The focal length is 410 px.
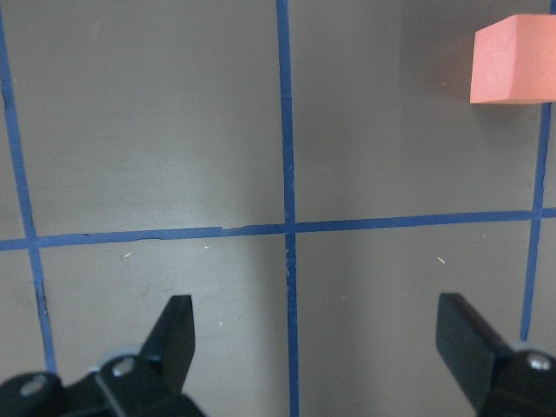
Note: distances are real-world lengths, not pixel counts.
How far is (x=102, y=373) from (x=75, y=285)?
33.0 centimetres

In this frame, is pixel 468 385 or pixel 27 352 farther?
pixel 27 352

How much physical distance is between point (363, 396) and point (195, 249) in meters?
0.234

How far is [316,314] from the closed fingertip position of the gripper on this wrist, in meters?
0.255

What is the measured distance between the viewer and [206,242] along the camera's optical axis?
0.383 m

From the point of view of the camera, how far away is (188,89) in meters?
0.354

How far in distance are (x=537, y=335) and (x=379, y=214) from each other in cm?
21.9

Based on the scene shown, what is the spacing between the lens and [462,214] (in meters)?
0.390

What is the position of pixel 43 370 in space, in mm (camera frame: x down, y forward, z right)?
(162, 402, -240)

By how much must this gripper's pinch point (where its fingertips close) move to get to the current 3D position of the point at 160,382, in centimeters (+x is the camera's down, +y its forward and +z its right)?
(0.2, -6.4, -4.1)

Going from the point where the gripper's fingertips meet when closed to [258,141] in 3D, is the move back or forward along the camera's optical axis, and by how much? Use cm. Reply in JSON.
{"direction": "forward", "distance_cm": 20.7}

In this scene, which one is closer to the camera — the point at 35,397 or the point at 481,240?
the point at 35,397

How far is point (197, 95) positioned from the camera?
0.355m

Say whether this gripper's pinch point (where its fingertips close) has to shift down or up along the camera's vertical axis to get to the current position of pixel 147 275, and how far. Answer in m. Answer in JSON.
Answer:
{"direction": "down", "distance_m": 0.027}

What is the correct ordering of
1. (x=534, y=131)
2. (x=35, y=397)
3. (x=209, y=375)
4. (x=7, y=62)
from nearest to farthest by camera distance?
1. (x=35, y=397)
2. (x=7, y=62)
3. (x=534, y=131)
4. (x=209, y=375)

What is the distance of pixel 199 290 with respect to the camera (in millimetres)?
393

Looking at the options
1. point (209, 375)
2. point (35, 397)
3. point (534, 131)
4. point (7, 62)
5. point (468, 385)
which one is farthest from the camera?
point (209, 375)

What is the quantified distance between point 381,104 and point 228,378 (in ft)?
1.008

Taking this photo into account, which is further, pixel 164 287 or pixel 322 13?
pixel 164 287

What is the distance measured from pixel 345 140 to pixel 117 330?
0.936 ft

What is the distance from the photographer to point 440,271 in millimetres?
401

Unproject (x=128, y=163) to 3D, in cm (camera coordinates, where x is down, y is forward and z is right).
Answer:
(-3.9, 36.5, -14.1)

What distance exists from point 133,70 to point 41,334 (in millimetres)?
267

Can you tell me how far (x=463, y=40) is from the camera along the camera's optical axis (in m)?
0.358

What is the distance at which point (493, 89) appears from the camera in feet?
1.087

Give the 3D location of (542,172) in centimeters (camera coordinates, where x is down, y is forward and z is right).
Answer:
(-3.3, 38.6, 24.5)

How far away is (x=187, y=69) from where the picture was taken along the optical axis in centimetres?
35.1
